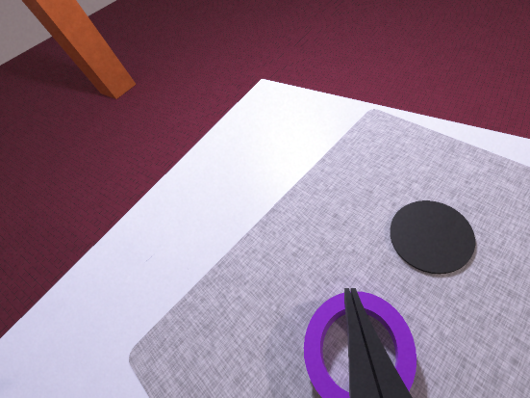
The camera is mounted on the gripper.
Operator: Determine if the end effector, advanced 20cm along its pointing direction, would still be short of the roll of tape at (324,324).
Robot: no
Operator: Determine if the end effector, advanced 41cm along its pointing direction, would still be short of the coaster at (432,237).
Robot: no
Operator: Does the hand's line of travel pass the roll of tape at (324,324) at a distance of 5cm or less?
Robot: no
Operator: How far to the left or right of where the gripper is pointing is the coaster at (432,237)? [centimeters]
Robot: right by 12.9
